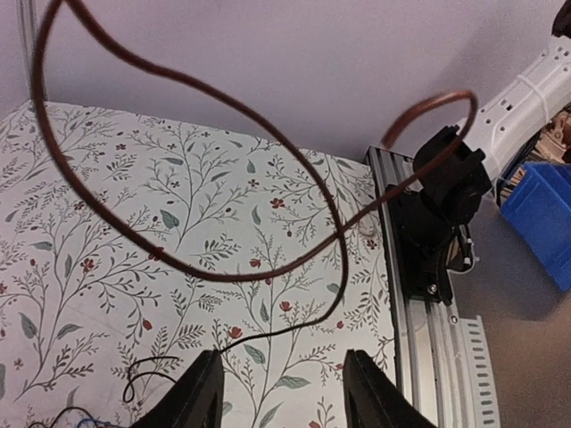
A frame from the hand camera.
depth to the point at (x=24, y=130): 38.7 cm
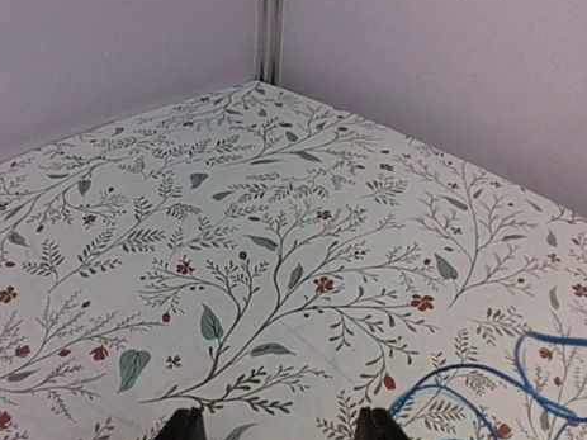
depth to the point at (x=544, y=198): 45.7 cm
